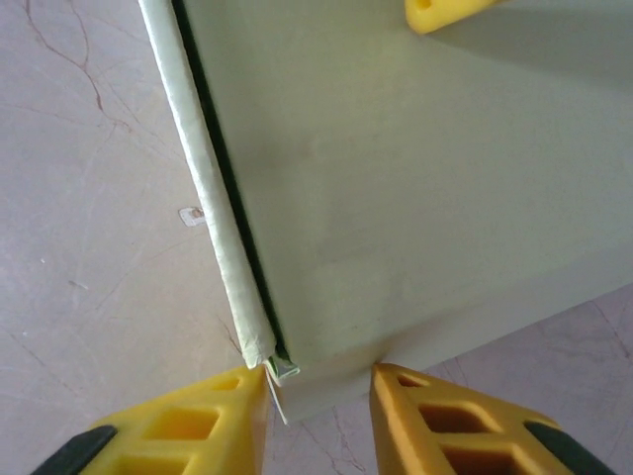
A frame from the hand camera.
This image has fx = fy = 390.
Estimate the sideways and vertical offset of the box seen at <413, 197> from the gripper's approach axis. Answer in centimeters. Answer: right: 2.0 cm; up: 4.4 cm
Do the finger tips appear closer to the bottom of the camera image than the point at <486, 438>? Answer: no
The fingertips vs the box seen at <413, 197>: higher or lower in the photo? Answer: lower
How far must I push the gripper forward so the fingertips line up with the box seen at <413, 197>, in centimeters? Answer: 0.9 cm
